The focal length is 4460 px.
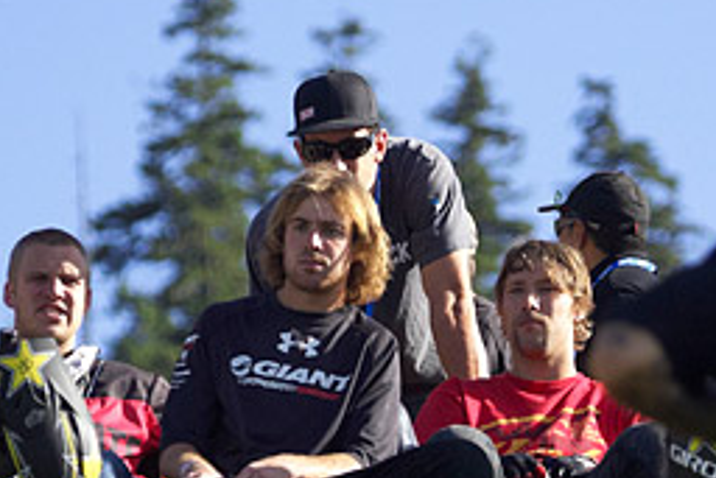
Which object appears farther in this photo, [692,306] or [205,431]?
[205,431]

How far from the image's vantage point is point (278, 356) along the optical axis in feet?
52.5

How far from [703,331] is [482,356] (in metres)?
10.7

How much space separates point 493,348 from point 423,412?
209 centimetres

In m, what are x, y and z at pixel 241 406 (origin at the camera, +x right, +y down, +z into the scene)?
(-0.41, 0.60, 15.88)

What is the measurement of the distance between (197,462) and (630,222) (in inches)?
137

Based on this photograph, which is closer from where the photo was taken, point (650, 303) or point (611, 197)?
point (650, 303)

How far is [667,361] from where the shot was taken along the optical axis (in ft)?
23.4

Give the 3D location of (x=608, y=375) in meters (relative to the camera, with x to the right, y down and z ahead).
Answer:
(0.40, 0.22, 7.19)

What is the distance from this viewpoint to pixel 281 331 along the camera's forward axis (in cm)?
1610

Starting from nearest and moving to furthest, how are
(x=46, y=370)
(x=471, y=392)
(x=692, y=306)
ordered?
1. (x=692, y=306)
2. (x=46, y=370)
3. (x=471, y=392)

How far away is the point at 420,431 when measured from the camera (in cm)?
1694

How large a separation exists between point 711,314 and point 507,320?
9.69 m

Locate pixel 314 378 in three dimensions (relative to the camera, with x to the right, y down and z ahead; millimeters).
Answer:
(-155, 499, 15931)

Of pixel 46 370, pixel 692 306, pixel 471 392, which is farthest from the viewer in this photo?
pixel 471 392

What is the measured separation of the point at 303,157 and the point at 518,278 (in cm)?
175

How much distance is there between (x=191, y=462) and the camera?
51.3 feet

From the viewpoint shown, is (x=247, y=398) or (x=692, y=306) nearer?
(x=692, y=306)

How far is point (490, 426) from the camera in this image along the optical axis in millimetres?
16667

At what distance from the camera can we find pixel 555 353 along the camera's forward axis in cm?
1675

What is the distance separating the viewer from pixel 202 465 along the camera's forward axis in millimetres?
15643

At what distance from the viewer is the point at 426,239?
17.9 m

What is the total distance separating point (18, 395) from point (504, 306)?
348 centimetres
